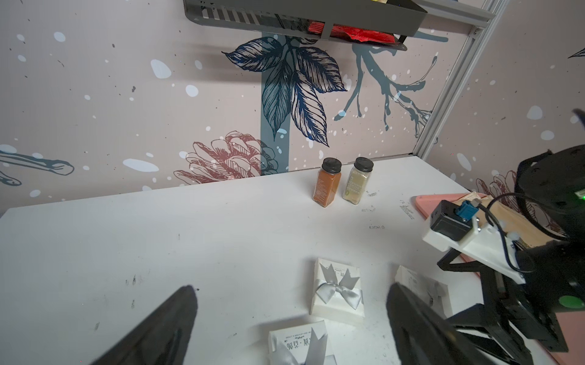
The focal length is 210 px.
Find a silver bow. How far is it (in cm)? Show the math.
Position in the image: (330, 286)
Edge pixels: (318, 281), (361, 290)
Apparent span = √((361 - 318)² + (290 - 281)²) = 44 px
Physical span ≈ 6.6 cm
Distance from the camera = focal length × physical span / apparent span = 210 × 6.6 / 44 = 31.5 cm
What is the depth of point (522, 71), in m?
0.551
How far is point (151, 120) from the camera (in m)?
0.430
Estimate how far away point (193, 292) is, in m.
0.096
